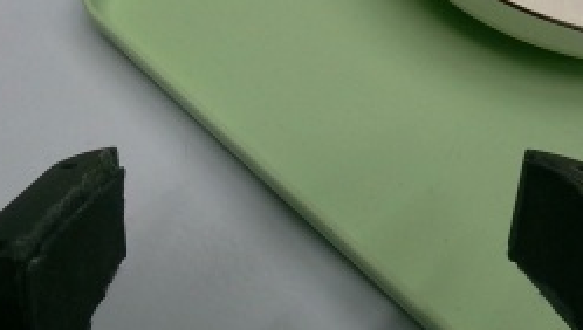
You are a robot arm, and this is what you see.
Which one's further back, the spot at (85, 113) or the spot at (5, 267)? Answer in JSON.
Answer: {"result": "spot at (85, 113)"}
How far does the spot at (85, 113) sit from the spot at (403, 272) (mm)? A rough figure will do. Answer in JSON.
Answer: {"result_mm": 121}
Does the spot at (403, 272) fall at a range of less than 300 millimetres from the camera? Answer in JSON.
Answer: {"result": true}
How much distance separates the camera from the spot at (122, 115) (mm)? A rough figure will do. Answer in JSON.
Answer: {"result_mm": 179}
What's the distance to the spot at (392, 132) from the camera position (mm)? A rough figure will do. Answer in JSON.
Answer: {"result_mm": 182}
